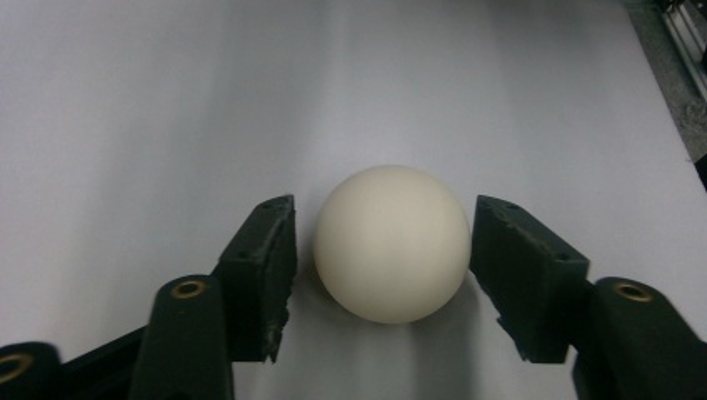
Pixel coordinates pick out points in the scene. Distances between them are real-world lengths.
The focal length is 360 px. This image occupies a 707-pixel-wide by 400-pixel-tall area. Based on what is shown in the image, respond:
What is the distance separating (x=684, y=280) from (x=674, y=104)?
1.124 meters

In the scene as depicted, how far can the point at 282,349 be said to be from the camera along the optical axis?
0.337 feet

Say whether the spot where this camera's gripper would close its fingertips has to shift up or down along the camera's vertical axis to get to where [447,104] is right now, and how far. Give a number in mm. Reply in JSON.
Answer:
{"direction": "up", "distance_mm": 44}

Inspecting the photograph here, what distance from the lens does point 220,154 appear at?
127 mm

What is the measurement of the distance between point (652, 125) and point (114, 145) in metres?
0.197

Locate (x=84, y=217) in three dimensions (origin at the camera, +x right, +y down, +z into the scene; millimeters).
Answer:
(-89, 6, 118)

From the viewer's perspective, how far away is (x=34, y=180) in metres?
0.123

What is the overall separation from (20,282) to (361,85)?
12.9 centimetres

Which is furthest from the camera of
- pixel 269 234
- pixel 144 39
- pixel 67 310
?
pixel 144 39

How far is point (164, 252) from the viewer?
114mm

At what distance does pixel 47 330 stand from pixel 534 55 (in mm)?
194

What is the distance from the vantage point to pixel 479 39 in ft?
0.490

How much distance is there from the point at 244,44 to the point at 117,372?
12.8 cm

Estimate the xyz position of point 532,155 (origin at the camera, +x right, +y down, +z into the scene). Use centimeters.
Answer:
(6.4, -1.6, 12.8)

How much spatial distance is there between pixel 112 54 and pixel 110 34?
0.011 meters

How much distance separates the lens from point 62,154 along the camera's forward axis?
0.417 feet

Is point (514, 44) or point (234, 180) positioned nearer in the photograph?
point (234, 180)

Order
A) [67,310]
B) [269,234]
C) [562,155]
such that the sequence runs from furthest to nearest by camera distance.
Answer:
[562,155]
[67,310]
[269,234]

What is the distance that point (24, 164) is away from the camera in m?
0.125

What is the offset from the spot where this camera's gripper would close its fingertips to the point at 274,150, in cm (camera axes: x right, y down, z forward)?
(-3.8, -2.5, 1.5)

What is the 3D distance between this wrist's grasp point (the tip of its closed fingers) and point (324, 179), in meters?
0.026

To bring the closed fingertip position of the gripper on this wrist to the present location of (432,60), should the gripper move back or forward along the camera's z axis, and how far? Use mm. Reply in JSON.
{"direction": "forward", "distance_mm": 31}

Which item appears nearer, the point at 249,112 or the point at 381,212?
the point at 381,212

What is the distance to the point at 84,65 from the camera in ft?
0.469

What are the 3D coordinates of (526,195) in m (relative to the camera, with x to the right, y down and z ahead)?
(0.058, -0.002, 0.122)

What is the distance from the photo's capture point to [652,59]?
0.985 metres

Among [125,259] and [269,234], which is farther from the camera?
[125,259]
